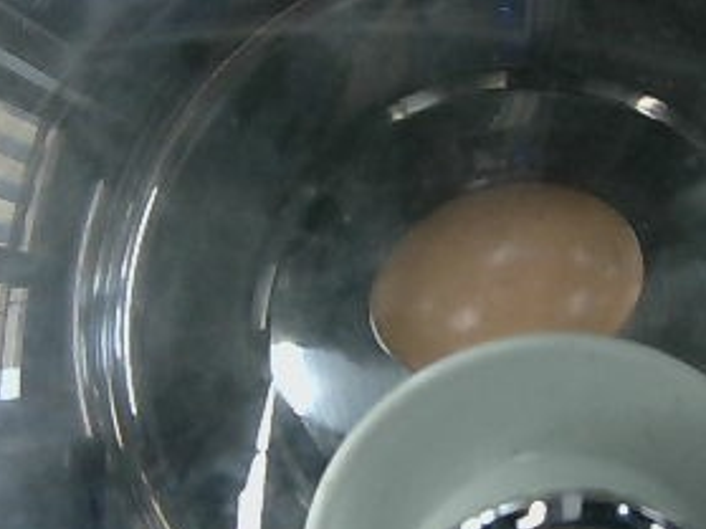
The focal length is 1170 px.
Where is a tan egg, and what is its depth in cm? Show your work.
Pixel: (527, 254)
Edges: (369, 293), (638, 244)
Size in pixels = sqrt((638 - 369)**2 + (293 - 244)**2) = 273 px
Real size ~ 6.2 cm
Distance from the camera = focal length * real size / size in pixels = 1170 * 6.2 / 273 = 26.6 cm
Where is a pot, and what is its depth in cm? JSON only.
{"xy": [117, 64], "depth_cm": 21.3}
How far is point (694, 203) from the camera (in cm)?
28.1
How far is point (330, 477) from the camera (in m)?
0.16
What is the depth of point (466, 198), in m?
0.27
